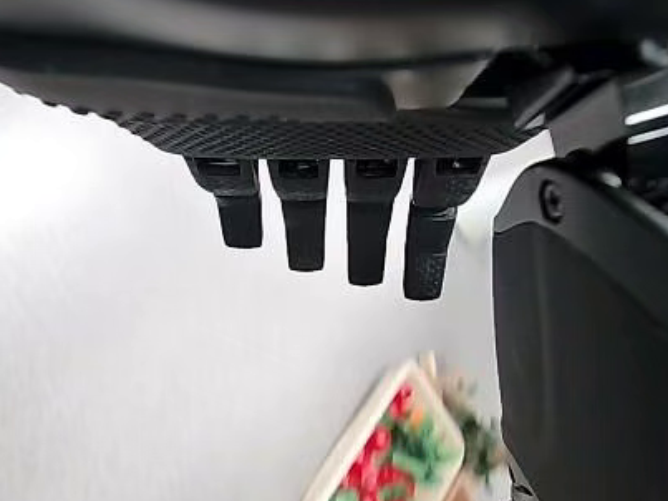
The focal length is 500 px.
### Quick one: depth of point (85, 443), in inches? Digits only.
24.1

### For this image, determine the depth of point (413, 148). Report lengths in inches. Digits only.
3.5

### So which is further, point (131, 214) or point (662, 120)?
point (131, 214)

### For this image, determine the depth of point (415, 437). Report lengths in inches. Digits only.
41.3

### Report the depth value at point (118, 224). Report lengths in inches. Digits only.
28.2

